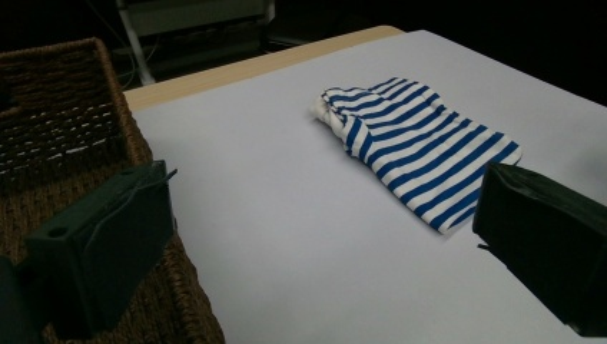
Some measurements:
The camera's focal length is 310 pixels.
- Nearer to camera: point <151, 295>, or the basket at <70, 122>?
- point <151, 295>
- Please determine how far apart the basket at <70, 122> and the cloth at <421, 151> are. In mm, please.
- 382 millimeters
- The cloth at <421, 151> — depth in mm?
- Approximately 352 millimeters.
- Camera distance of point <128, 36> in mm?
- Around 1456 millimeters.
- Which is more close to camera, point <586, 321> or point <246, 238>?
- That's point <586, 321>.
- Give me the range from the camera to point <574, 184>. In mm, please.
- 345 millimeters or so.
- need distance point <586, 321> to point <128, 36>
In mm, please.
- My estimate is 1782 millimeters.
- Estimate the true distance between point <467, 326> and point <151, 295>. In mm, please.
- Just about 245 millimeters.
